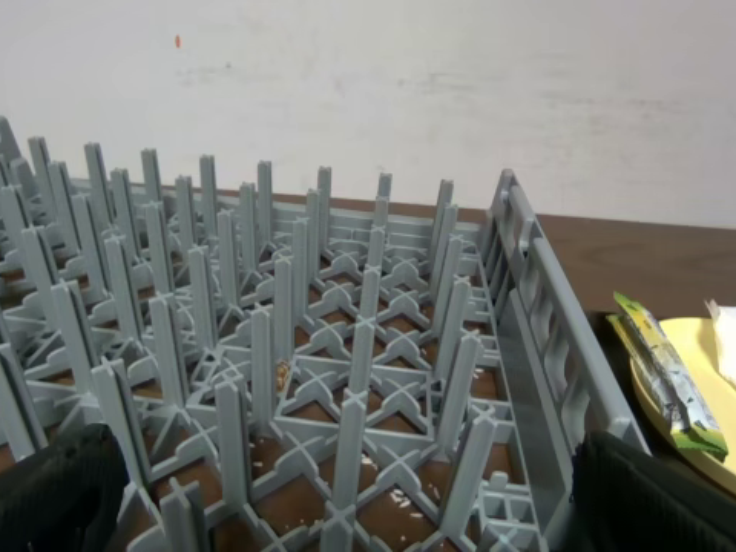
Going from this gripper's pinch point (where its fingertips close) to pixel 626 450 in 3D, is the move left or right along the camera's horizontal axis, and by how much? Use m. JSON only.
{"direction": "right", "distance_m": 0.047}

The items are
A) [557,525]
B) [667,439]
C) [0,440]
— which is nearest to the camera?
[557,525]

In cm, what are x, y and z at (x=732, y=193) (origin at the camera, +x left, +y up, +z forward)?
(-44.4, 10.0, 61.9)

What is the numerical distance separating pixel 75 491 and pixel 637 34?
624 millimetres

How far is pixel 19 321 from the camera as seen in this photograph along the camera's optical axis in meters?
0.338

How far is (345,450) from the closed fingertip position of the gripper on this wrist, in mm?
125

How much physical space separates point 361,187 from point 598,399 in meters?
0.438

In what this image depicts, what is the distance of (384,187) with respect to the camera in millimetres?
448

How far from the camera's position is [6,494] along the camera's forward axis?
65 mm

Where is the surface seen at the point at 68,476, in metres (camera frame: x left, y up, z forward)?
(0.048, -0.032, 0.078)

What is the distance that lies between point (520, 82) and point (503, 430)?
1.310 feet

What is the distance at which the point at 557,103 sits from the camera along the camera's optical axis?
22.09 inches

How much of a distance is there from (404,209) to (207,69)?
27.1 centimetres

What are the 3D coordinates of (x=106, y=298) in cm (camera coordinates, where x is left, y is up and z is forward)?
(20.2, -1.7, 37.7)

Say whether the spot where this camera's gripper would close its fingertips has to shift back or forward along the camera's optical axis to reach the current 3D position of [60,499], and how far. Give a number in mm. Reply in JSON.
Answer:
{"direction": "back", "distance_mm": 19}

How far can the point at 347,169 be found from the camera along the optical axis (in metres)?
0.596

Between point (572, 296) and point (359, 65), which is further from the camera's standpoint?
point (359, 65)

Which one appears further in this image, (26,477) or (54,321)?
(54,321)

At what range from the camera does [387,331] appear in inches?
14.21

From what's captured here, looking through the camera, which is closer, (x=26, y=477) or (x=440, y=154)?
(x=26, y=477)

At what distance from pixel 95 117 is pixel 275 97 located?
209mm

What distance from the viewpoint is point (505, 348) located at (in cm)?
34.9

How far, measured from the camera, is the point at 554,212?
62.9 centimetres

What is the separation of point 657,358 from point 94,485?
34.4 cm

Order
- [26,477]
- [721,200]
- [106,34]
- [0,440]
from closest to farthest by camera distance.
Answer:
[26,477] → [0,440] → [106,34] → [721,200]

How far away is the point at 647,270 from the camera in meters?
0.527

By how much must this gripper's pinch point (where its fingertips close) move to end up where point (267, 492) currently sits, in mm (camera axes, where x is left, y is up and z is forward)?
(48, -79, 162)
